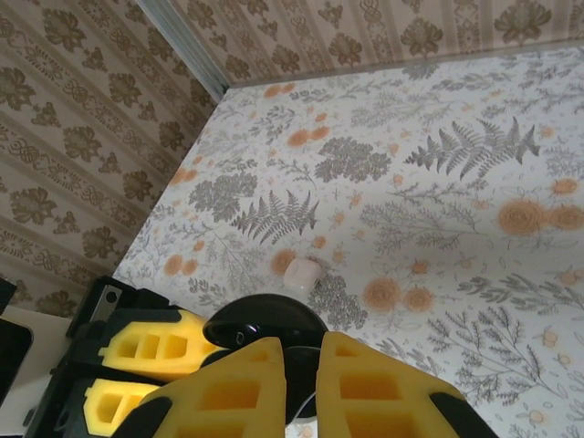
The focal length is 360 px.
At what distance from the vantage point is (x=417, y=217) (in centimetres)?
44.2

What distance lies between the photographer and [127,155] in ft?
2.43

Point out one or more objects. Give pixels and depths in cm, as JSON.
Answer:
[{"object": "table", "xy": [438, 182], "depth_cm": 45.4}]

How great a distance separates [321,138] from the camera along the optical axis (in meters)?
0.60

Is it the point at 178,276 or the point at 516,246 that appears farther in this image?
the point at 178,276

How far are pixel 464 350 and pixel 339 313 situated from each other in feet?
0.45

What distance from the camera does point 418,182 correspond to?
18.40 inches

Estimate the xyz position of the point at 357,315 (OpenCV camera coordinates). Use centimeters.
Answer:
(7.2, 11.2, 41.2)

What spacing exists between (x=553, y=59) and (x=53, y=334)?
61.5cm

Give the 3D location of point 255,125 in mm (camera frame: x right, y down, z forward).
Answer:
(-79, -186, 711)

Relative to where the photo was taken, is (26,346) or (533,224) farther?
(533,224)

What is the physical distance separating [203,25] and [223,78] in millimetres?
141

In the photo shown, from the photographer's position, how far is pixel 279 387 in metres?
0.07

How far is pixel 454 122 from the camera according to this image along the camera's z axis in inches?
19.34

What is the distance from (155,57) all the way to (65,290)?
1.682ft

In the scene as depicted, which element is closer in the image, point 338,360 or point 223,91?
point 338,360

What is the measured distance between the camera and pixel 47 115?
61.7cm

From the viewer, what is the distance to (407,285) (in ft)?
1.32
